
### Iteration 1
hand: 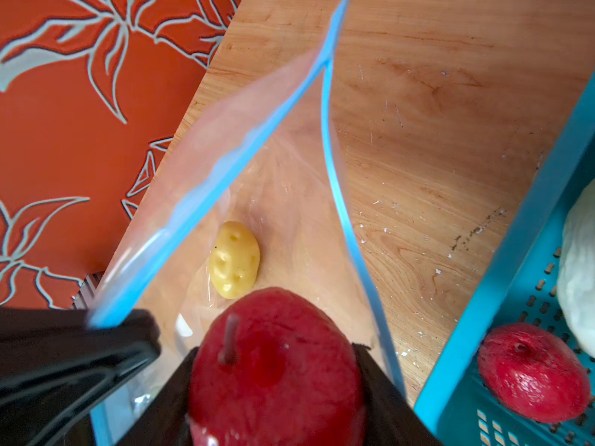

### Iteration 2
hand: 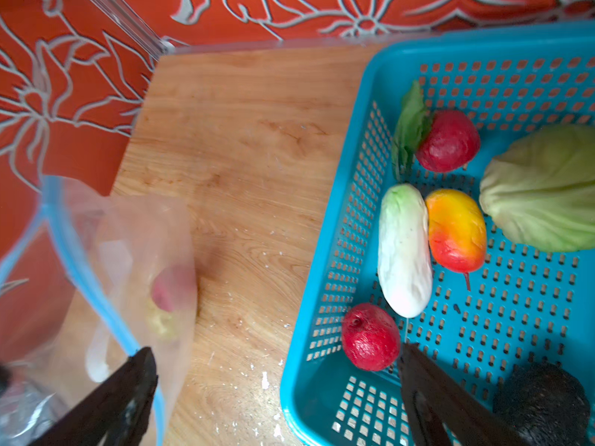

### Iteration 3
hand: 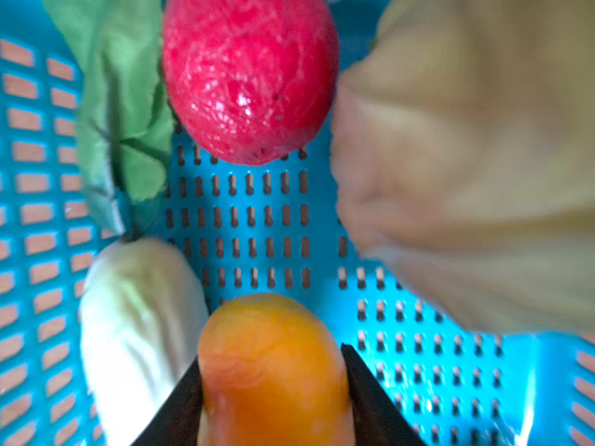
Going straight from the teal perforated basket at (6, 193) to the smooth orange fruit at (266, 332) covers 3.9 in.
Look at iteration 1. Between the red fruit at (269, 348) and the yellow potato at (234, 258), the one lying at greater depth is the yellow potato.
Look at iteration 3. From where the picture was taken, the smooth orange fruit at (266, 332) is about 3.0 in away.
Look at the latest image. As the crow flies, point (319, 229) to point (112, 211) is 3.5 in.
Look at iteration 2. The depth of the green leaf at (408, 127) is 10.5 in.
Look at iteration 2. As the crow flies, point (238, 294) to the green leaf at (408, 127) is 12.1 in.
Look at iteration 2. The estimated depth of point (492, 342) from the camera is 10.6 in.
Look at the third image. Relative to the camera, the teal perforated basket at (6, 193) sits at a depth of 3.1 in.
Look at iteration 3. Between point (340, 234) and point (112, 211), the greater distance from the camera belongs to point (340, 234).
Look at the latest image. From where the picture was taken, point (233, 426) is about 2.7 in away.
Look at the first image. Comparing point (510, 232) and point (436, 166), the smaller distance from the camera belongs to point (510, 232).
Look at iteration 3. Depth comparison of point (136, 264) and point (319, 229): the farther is point (319, 229).
